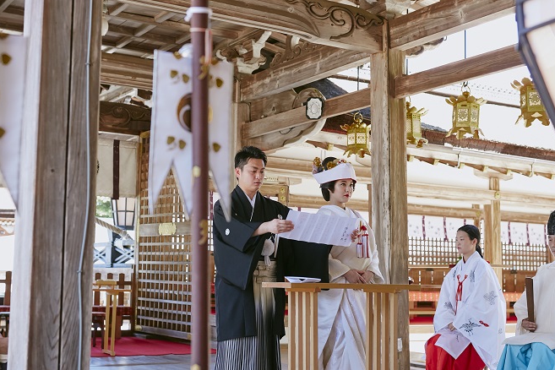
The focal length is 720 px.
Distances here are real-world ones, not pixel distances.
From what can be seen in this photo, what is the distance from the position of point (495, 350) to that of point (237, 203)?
2.33 m

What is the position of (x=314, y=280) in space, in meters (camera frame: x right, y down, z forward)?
(0.21, 0.54, 4.11)

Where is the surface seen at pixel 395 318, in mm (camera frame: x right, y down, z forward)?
(651, 735, 4027)

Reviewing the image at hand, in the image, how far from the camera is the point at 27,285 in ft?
7.79

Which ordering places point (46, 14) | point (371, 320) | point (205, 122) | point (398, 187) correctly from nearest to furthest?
point (205, 122) < point (46, 14) < point (371, 320) < point (398, 187)

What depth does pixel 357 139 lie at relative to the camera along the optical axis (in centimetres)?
863

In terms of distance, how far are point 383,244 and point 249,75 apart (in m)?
3.08

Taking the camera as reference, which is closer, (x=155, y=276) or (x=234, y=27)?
(x=234, y=27)

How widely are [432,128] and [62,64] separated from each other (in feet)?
29.0

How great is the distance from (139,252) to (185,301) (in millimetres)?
1505

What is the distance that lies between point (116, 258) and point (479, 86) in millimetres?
6333

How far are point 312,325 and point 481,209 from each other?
40.1ft

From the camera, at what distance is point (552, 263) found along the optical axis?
524cm

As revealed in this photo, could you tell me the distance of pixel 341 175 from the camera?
4.75m

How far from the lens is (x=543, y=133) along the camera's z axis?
12.3 m

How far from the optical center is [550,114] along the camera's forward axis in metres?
1.59

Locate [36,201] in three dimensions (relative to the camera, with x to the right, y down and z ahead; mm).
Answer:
(-803, 55, 2379)

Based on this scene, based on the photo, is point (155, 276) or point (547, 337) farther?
point (155, 276)

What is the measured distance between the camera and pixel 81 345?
8.05 feet

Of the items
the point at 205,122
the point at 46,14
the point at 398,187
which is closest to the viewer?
the point at 205,122

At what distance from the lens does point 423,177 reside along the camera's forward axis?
13.4 metres

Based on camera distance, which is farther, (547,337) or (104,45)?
(104,45)

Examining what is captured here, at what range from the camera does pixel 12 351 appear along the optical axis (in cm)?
244
